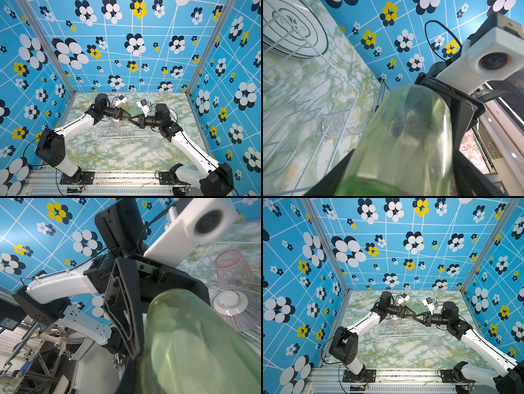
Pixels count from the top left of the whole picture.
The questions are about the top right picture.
Which one's nearer, point [273, 100] or point [306, 49]?
Answer: point [273, 100]
Can you tell me whether point [304, 154] or point [364, 17] is closer to the camera?
Answer: point [304, 154]
For the log: distance between point [304, 154] and point [273, 100] in metres?
Answer: 0.127
Is the distance from the camera to point [364, 18] smaller than the distance from the camera to point [310, 111]? Answer yes or no.
Answer: No.
